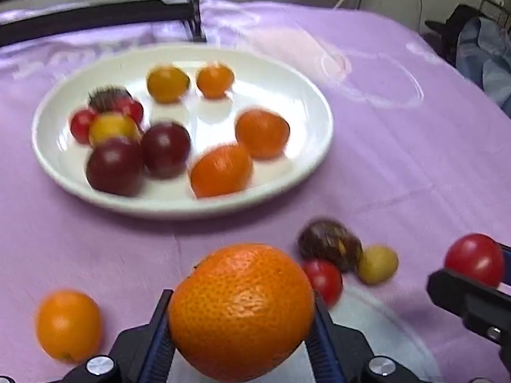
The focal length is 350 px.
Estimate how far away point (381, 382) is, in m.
0.070
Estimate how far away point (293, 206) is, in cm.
25.5
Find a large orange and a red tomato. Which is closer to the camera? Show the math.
Large orange: pixel (240, 315), depth ≈ 8.8 cm
Red tomato: pixel (474, 256), depth ≈ 12.3 cm
Comparison: 8.8 < 12.3
Answer: large orange
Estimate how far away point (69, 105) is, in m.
0.289
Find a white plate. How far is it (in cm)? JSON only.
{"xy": [268, 84], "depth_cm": 34.5}
